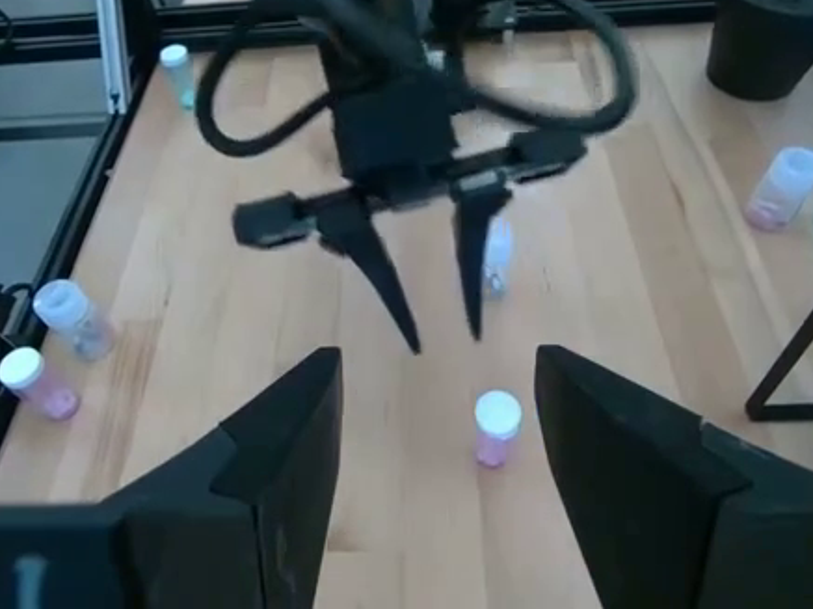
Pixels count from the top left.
(1) How far ahead of the fingertips is the pink bottle seen at (34, 382), measured along the gripper's pointing direction?
Solution: around 24 cm
(2) Figure out whether the pink bottle seen at (34, 382) lies left or right of the hand.
Solution: left
(3) How far across, left or right, is the white cap seen at (495, 410) from the jaws?
Solution: right 5 cm
(4) What's the end-effector-frame vertical offset between the gripper's line and the white cap seen at (495, 410)?
Solution: down 14 cm
(5) if the hand moves 45 cm straight ahead, does it still fall short of the white cap seen at (495, 410)
Solution: no
(6) In the gripper frame, where vertically is the pink bottle seen at (34, 382) compared with the gripper's line of pointing?
Solution: down 15 cm
